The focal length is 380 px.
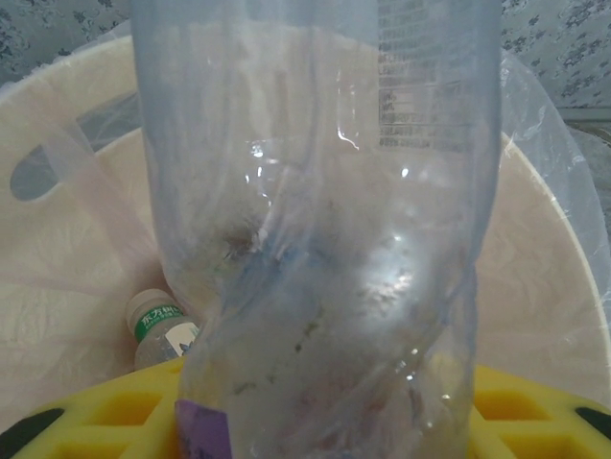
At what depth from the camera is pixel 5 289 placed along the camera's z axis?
16.7 cm

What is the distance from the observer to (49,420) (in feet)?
0.201

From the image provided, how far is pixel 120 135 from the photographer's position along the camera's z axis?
0.192 meters

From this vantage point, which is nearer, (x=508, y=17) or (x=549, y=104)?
(x=549, y=104)

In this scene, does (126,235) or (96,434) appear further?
(126,235)

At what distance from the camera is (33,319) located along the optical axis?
190 millimetres

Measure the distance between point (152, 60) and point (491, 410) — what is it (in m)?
0.129

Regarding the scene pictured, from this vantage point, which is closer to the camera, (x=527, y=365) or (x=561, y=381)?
(x=561, y=381)

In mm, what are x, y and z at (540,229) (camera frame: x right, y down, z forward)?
(107, 0, 168)

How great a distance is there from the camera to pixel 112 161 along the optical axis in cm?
20.1

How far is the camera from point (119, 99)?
17.3 cm

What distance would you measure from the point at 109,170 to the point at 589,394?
0.245 m

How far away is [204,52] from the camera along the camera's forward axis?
11.7 centimetres

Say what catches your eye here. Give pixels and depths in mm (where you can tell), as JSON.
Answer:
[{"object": "green label", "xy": [151, 320], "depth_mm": 289}, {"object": "clear plastic bottle", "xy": [316, 239]}]

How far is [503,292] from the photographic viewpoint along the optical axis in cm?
19.7

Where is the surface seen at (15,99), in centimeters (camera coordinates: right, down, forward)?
(-10.8, -4.8, 14.0)

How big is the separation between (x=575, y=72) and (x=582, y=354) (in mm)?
555

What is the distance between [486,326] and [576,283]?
0.065m
